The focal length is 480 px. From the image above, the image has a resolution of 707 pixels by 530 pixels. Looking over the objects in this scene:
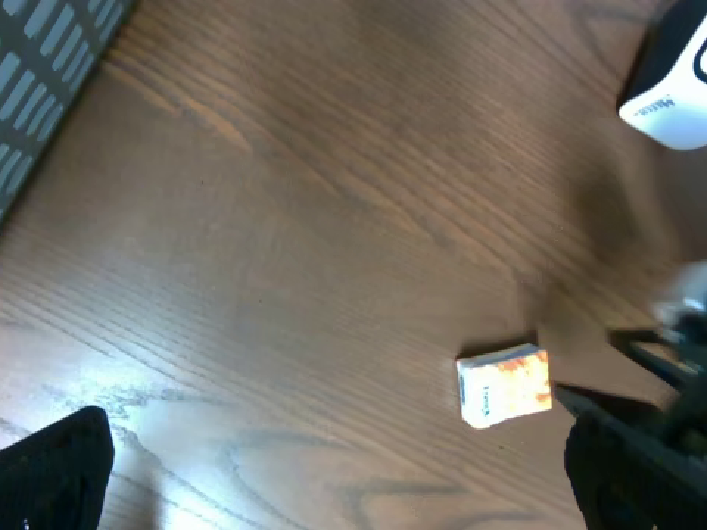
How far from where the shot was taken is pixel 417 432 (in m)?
0.40

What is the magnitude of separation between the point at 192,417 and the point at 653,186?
0.46 m

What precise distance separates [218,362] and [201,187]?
0.13 meters

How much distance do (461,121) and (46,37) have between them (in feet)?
1.00

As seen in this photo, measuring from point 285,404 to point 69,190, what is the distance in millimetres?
223

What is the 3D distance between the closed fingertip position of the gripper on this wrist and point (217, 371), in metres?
0.29

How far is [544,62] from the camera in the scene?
428 mm

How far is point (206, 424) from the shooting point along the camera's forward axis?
358mm

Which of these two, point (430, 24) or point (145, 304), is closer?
point (145, 304)

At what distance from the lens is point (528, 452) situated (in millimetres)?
433

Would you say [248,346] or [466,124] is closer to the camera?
[248,346]

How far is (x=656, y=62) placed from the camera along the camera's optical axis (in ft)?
1.38

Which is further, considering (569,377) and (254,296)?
(569,377)

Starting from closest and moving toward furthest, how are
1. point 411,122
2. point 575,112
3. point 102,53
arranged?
point 102,53 < point 411,122 < point 575,112

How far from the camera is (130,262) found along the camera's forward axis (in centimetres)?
34.1

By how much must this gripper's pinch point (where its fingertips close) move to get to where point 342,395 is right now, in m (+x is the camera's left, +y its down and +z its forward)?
(0.005, 0.071, 0.291)

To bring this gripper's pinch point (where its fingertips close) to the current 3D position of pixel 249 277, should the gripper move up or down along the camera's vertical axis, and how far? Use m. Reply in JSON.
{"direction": "up", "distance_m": 0.024}

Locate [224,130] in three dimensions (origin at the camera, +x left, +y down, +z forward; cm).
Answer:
(9.7, -10.1, 35.7)

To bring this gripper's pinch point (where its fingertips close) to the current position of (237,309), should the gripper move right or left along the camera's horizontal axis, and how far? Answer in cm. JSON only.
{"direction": "left", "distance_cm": 8.4}

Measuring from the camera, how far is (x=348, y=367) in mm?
387

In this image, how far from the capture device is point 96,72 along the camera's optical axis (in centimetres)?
33.3

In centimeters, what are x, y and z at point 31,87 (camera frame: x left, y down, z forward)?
(19.3, -10.6, 27.7)

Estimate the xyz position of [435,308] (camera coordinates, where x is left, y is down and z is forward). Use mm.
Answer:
(-68, 37, 406)

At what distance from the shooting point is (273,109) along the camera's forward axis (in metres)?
0.37

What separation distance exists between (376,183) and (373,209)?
0.02 meters

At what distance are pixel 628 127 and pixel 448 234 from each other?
0.21 meters

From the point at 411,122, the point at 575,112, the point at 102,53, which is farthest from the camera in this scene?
the point at 575,112
